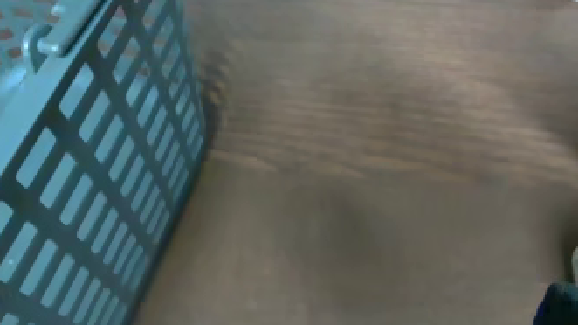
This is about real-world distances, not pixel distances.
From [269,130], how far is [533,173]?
221mm

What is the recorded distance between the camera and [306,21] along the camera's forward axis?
56.5 centimetres

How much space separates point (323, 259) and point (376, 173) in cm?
8.5

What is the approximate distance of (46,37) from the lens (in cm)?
20.9

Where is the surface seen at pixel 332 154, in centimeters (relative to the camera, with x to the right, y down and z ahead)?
(3.7, -0.8, 49.4)

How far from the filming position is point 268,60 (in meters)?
0.547

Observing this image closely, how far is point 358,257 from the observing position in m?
0.450

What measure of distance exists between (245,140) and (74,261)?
0.231 m

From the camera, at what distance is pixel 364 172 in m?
0.483

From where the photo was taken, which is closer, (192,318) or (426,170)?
(192,318)

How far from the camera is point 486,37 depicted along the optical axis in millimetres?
531

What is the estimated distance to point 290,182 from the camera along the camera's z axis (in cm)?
48.5

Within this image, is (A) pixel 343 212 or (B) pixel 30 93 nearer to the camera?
(B) pixel 30 93

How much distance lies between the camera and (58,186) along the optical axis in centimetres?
26.4

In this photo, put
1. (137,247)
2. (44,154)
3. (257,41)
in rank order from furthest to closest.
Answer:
(257,41) > (137,247) > (44,154)

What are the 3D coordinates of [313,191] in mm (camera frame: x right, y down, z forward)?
(20, 23, 479)

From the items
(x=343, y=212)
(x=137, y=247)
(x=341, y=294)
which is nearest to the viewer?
(x=137, y=247)

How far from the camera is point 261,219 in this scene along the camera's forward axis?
18.63 inches

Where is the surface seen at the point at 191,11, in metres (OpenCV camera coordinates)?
(-0.104, -0.161, 0.589)

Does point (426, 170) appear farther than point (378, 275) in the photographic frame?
Yes

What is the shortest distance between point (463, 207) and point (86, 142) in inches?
11.86

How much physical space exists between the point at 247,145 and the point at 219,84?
0.075 metres

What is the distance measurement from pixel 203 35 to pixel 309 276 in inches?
10.66
